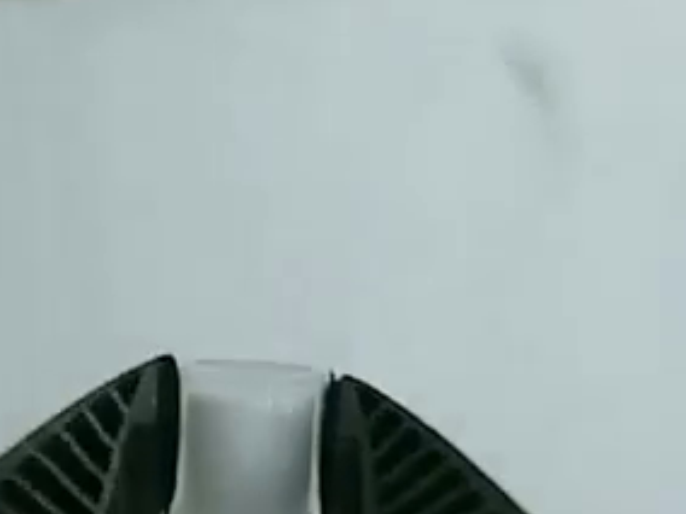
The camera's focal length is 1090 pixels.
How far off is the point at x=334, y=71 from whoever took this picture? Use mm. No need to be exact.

426

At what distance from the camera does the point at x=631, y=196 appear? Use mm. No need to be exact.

420

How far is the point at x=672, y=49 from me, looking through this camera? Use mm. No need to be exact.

458

